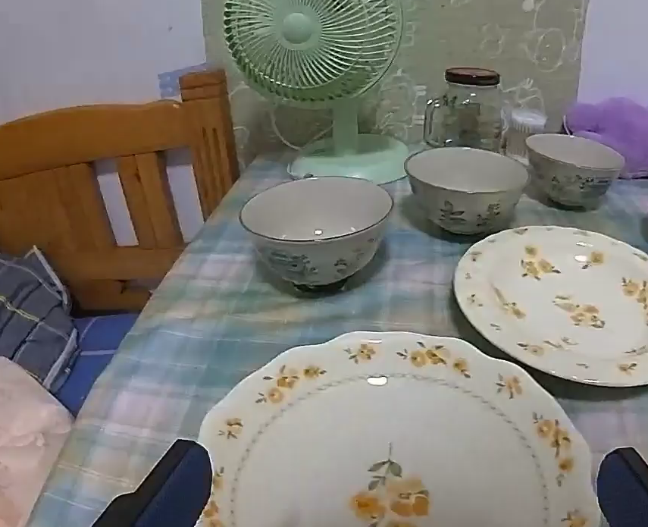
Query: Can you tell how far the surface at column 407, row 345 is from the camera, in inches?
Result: About 11.4 inches from the camera.
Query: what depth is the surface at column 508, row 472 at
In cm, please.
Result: 22.1 centimeters, roughly.
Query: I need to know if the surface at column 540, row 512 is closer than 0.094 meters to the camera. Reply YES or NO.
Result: NO
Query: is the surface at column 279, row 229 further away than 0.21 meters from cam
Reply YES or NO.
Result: YES
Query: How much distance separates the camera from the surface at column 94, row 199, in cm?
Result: The surface at column 94, row 199 sits about 84.1 centimeters away.
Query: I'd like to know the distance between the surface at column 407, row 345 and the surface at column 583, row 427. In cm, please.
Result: My estimate is 12.8 centimeters.
